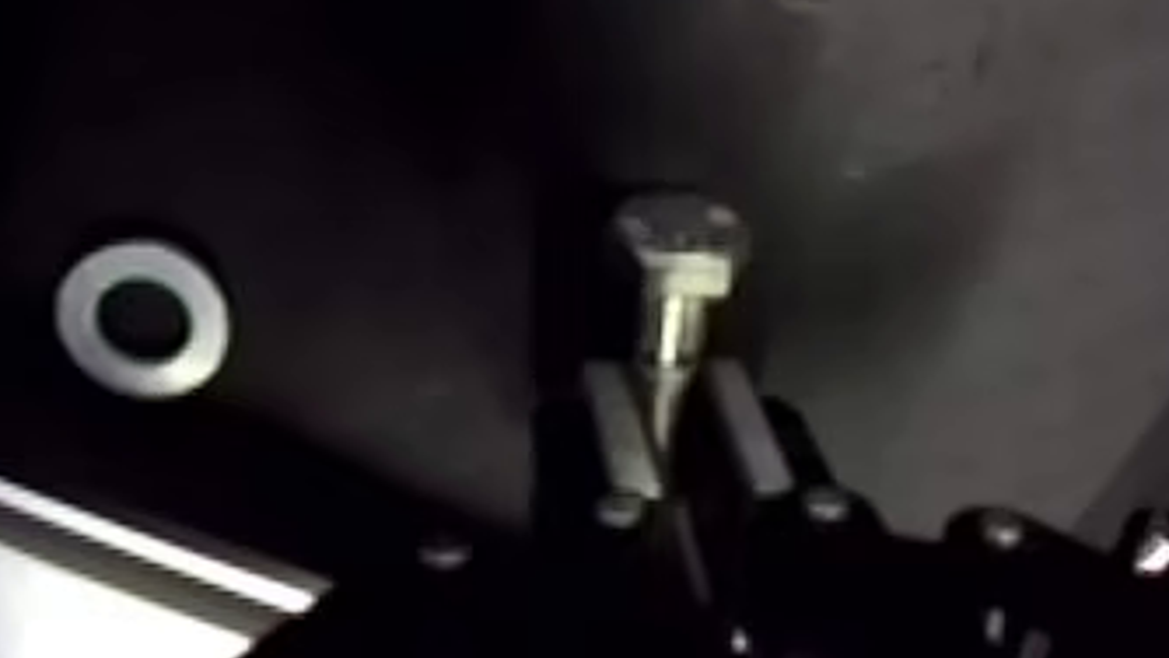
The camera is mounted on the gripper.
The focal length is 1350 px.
Query: Can you tell whether the washer located at x=124, y=264 is broader than 0.01 meters? Reply YES or NO.
Result: YES
Query: Let me know the depth of the black tray. Answer in m. Round it. Just the number.
Result: 0.16
Query: i need the depth for the washer located at x=124, y=264
Answer in m. Round it. Just the number.
Result: 0.17
